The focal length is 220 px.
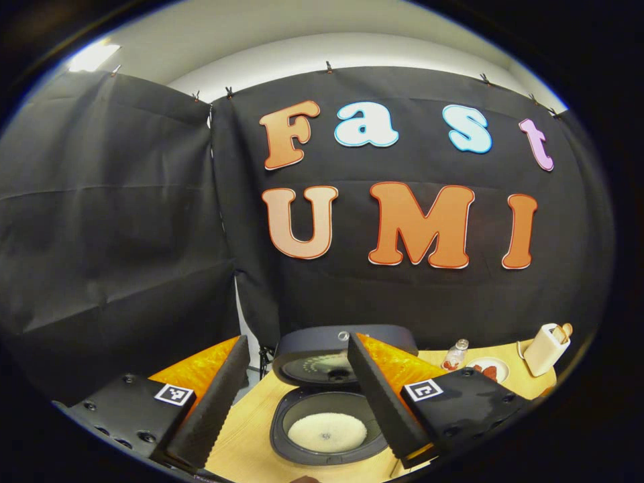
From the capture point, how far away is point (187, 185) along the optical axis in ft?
2.462

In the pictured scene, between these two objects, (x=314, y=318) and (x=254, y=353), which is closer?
(x=314, y=318)

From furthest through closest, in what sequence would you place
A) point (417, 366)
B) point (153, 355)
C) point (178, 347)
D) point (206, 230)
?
point (206, 230)
point (178, 347)
point (153, 355)
point (417, 366)

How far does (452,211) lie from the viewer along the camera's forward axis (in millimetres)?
620

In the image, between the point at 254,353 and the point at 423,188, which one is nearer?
the point at 423,188

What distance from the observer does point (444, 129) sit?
572 millimetres

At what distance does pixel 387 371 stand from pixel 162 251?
2.618 ft

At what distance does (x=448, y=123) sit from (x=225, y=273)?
1.215 m

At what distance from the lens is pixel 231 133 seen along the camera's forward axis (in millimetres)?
878

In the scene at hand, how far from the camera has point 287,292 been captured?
944 millimetres

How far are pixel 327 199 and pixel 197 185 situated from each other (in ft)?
1.924

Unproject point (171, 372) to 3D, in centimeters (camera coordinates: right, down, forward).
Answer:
(-7.6, 8.1, 7.2)

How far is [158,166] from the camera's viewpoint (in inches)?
23.15

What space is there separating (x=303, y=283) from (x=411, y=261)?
0.449 meters

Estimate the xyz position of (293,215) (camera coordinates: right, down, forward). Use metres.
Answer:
(-0.112, -0.120, 0.843)

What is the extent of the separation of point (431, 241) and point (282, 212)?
1.909 ft

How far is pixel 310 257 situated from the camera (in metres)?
0.851

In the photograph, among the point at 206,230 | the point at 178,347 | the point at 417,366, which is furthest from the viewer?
the point at 206,230

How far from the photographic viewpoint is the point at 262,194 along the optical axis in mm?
877

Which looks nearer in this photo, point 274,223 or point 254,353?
point 274,223

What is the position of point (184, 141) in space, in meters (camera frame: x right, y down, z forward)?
(-0.592, -0.513, 0.710)

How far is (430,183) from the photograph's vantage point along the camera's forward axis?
0.635 m

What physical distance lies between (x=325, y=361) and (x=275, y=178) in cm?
77.7
